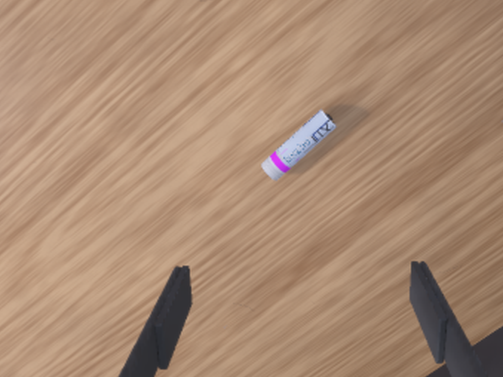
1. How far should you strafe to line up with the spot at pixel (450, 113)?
right 4.8 inches
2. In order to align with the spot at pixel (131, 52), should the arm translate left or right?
left
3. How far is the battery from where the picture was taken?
13.1 inches
